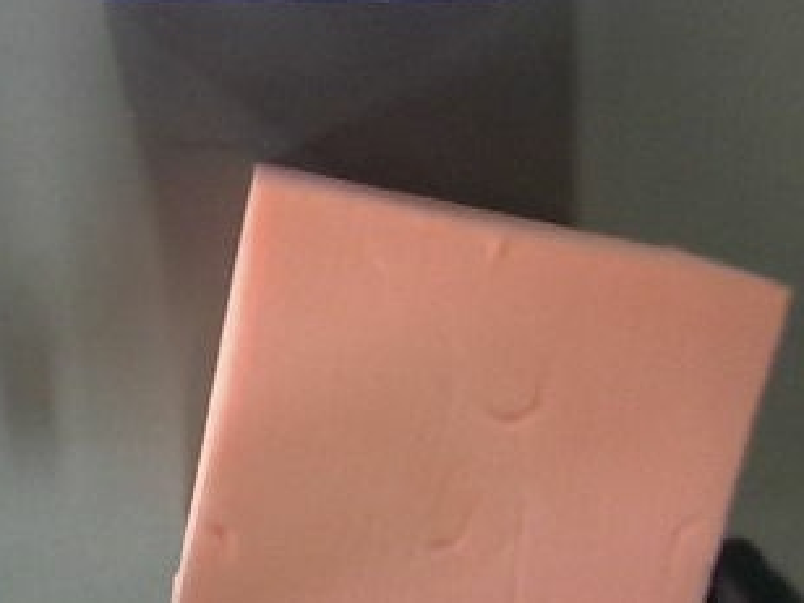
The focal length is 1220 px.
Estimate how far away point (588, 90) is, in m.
0.194
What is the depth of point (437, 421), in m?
0.137
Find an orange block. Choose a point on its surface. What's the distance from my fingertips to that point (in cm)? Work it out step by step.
Where the fingertips would meet: at (331, 576), depth ≈ 15.9 cm
Orange block: at (479, 426), depth ≈ 13.7 cm
Ahead = object depth - fingertip depth = 13.7 - 15.9 = -2.2 cm
Right of the fingertips ≈ 1.5 cm
Down from the fingertips ≈ -2.2 cm
Distance = √(ahead² + right² + down²) = √((-2.2)² + 1.5² + (-2.2)²) = 3.5 cm
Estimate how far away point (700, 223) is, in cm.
19.7
